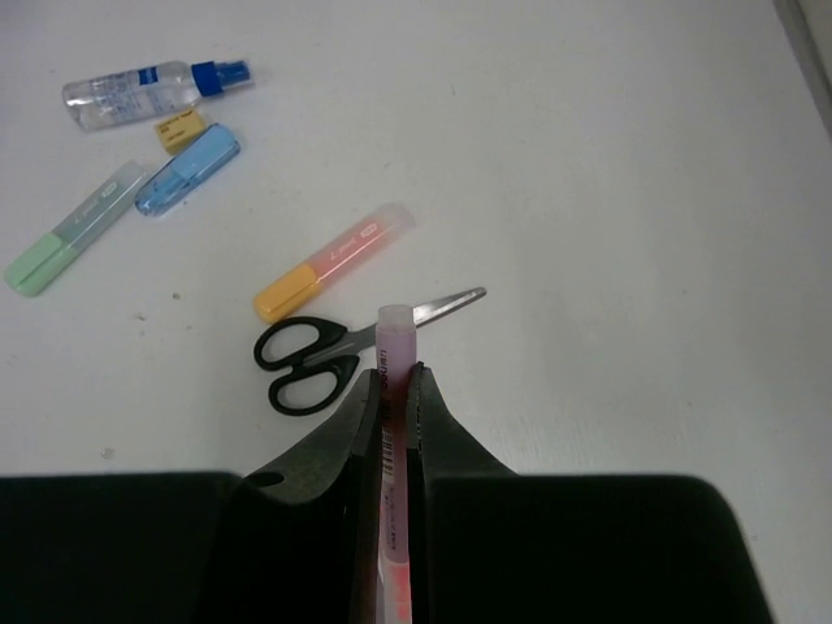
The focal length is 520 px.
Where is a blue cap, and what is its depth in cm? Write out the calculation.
Pixel: (212, 77)
Edge pixels: (195, 81), (248, 71)
Size in pixels = sqrt((248 - 195)^2 + (81 - 71)^2) = 54 px
Real size: about 3.9 cm
Depth = focal length * real size / size in pixels = 520 * 3.9 / 54 = 37.6 cm
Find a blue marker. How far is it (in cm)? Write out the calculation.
Pixel: (215, 148)
Edge pixels: (138, 210), (230, 134)
Size in pixels = sqrt((230 - 138)^2 + (210 - 134)^2) = 119 px
Real size: about 8.4 cm
Depth = focal length * real size / size in pixels = 520 * 8.4 / 119 = 36.7 cm
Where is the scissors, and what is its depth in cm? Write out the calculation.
Pixel: (333, 354)
Edge pixels: (259, 365), (358, 365)
Size in pixels = 358 - 259 = 99 px
Real size: about 6.3 cm
Depth = focal length * real size / size in pixels = 520 * 6.3 / 99 = 33.1 cm
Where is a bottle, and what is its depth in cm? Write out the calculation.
Pixel: (169, 87)
Edge pixels: (69, 109), (248, 70)
Size in pixels = sqrt((248 - 69)^2 + (109 - 70)^2) = 183 px
Real size: about 12.9 cm
Depth = focal length * real size / size in pixels = 520 * 12.9 / 183 = 36.7 cm
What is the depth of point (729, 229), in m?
0.360
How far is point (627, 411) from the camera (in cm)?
32.8
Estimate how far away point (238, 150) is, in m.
0.373
